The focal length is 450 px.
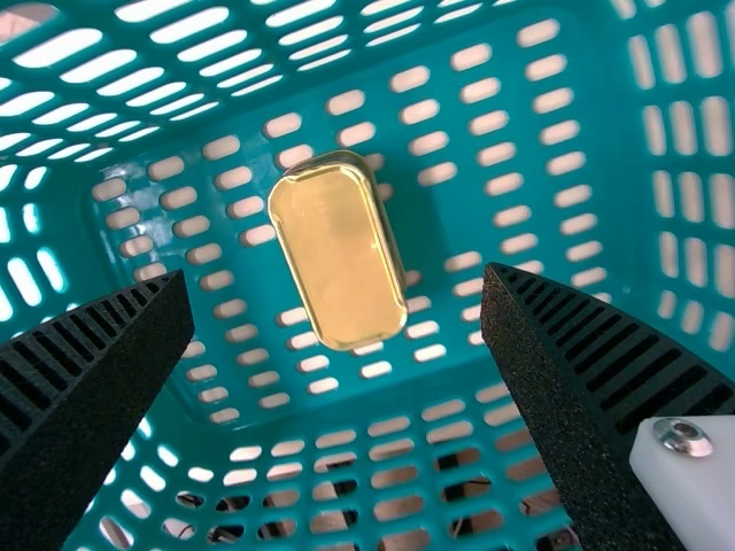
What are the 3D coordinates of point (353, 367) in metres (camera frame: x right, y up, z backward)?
(-0.009, -0.061, -0.276)

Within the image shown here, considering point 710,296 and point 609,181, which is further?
point 609,181

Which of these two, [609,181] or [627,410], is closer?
[627,410]

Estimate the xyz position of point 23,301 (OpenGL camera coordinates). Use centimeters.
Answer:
(-17.1, -1.6, -22.0)

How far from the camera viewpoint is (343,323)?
21.7 centimetres

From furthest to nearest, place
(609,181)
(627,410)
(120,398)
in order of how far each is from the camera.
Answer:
(609,181)
(120,398)
(627,410)

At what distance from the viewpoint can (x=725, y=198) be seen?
7.48 inches

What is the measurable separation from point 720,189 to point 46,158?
12.14 inches

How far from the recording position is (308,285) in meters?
0.212

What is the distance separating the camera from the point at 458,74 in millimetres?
221

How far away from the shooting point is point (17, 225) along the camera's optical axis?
221 mm

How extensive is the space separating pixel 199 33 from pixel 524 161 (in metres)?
0.164

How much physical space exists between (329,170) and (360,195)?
17 mm

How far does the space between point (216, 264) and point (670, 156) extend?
24.1 centimetres

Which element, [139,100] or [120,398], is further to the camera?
[139,100]

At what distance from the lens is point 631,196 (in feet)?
0.775

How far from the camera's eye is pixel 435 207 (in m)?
0.242

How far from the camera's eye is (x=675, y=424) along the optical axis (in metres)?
0.064

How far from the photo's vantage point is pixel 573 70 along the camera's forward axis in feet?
0.716

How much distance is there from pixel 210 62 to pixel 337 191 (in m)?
0.070

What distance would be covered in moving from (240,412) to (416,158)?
0.193m

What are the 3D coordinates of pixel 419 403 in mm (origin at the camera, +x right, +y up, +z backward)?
(30, -79, -260)

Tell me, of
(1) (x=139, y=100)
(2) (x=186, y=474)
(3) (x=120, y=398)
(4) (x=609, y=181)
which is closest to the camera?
(3) (x=120, y=398)
